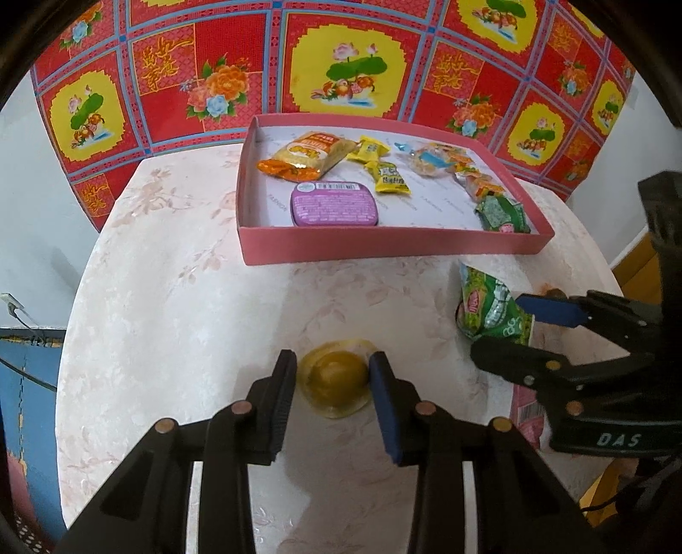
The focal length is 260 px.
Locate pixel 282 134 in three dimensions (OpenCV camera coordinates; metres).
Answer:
(-0.050, -0.163, 0.235)

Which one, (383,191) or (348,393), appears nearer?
(348,393)

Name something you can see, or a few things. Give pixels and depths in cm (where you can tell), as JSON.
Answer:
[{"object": "table", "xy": [171, 277], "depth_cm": 14.3}, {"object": "yellow wrapped snack", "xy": [337, 382], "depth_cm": 11.0}, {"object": "pink tray", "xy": [384, 247], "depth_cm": 16.1}, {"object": "purple tin", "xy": [333, 203], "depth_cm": 16.8}, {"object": "red patterned cloth", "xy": [341, 56]}, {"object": "green pea packet", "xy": [490, 311], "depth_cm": 12.9}]

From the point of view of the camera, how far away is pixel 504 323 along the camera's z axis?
12.4 centimetres

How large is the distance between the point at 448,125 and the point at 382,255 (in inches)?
8.90

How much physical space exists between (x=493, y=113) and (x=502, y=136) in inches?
1.77

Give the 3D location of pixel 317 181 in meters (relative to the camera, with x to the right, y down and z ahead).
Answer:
(-0.009, -0.079, 0.179)

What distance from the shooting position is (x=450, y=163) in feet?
0.685

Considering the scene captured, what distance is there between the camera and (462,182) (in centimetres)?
23.5

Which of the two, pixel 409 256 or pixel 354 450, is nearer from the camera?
pixel 354 450

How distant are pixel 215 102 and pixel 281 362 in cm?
25.2

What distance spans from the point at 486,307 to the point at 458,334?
28mm

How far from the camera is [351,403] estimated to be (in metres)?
0.114

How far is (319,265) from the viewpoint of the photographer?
163mm

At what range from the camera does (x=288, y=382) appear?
0.102 metres

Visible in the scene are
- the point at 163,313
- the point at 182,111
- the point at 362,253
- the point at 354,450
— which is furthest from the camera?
the point at 182,111

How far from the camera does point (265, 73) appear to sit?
17.9cm

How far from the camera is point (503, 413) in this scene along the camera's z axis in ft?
0.405
